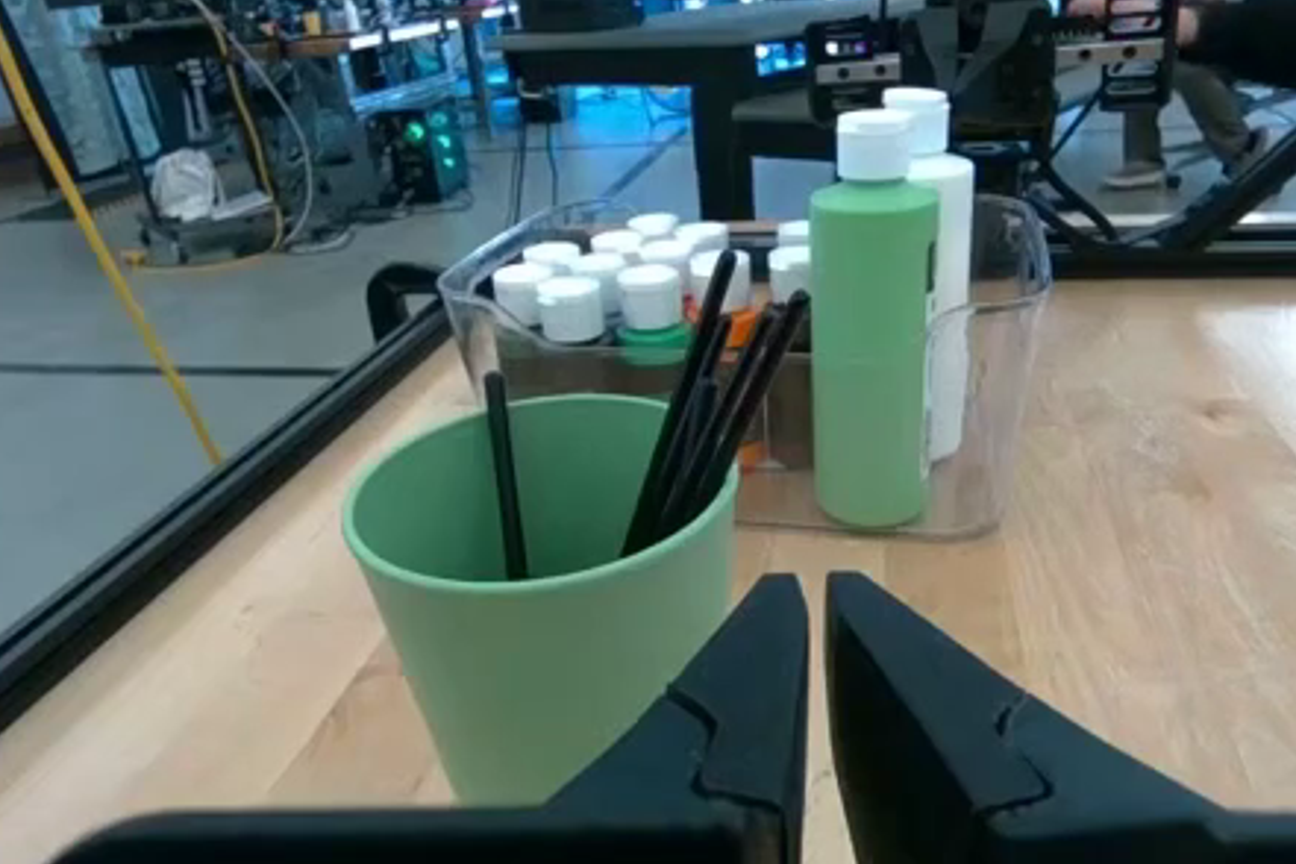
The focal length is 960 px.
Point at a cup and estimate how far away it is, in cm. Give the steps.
Pixel: (542, 659)
Opposite edges: (401, 652), (734, 510)
Apparent span = sqrt((734 - 401)^2 + (652 - 510)^2) = 362 px
True span: about 7.5 cm
Depth = focal length * true span / apparent span = 960 * 7.5 / 362 = 19.9 cm
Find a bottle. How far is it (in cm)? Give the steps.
Pixel: (874, 210)
Opposite edges: (874, 110), (874, 527)
Apparent span = 527 - 110 = 417 px
True span: about 16.4 cm
Depth = focal length * true span / apparent span = 960 * 16.4 / 417 = 37.8 cm
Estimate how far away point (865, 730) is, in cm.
8.5
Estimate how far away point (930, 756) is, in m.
0.067
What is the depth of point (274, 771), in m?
0.303
